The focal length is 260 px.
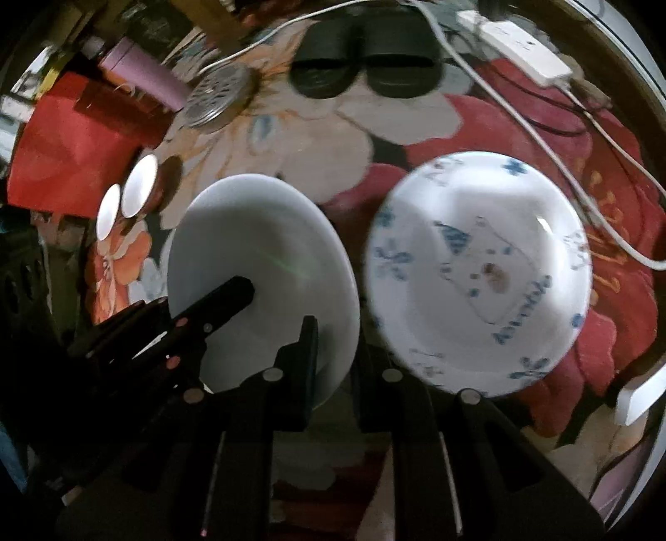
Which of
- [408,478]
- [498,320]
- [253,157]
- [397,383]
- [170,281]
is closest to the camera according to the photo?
[408,478]

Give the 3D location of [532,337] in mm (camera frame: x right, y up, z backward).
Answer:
(162, -57, -150)

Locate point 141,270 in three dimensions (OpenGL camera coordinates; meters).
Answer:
(-0.324, -0.009, -0.357)

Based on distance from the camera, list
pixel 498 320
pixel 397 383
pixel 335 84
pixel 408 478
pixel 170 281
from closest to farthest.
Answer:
pixel 408 478
pixel 397 383
pixel 170 281
pixel 498 320
pixel 335 84

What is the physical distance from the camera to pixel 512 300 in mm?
165

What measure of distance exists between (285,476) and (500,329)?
292mm

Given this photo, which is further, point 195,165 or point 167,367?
point 195,165

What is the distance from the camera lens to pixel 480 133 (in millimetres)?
213

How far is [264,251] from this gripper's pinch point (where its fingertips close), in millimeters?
56

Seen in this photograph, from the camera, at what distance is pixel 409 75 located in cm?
22.5

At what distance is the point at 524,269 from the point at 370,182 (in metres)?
0.168

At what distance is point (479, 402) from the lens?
6.1cm

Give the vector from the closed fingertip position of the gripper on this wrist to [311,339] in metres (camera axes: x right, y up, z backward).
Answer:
(-0.008, 0.008, 0.032)

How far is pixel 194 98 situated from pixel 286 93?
0.573 ft

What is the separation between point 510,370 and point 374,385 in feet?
0.491

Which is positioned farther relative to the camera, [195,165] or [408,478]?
[195,165]

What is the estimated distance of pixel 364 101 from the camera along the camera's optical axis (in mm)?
260

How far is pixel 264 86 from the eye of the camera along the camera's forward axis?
0.317 meters

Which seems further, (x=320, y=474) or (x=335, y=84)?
(x=335, y=84)

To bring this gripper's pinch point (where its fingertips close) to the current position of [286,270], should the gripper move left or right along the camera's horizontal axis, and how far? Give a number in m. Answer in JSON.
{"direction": "left", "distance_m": 0.023}

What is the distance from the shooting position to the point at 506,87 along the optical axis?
20.3 centimetres

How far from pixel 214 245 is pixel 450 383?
0.179 m

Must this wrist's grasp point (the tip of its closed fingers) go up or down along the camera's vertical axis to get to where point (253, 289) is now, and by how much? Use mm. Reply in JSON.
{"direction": "up", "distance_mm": 23}

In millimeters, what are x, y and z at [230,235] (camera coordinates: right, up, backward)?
(-52, 16, -129)

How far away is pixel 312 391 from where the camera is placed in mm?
77

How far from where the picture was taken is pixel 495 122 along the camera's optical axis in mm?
208

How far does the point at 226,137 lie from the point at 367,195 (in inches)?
9.38
